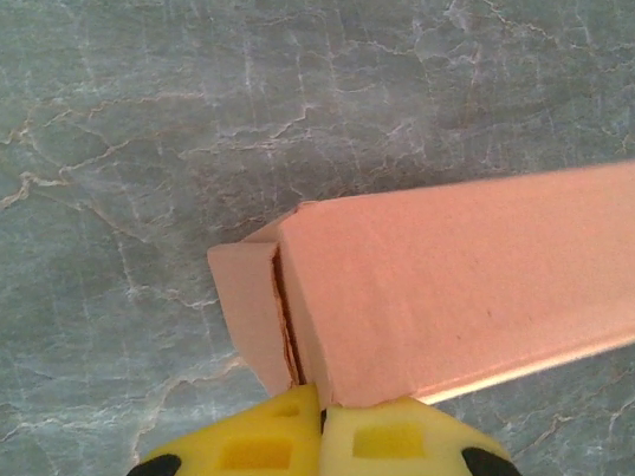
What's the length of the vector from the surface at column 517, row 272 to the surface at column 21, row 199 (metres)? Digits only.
0.160

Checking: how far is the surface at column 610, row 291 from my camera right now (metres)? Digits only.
0.110

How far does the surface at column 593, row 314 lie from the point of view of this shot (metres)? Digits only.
0.107

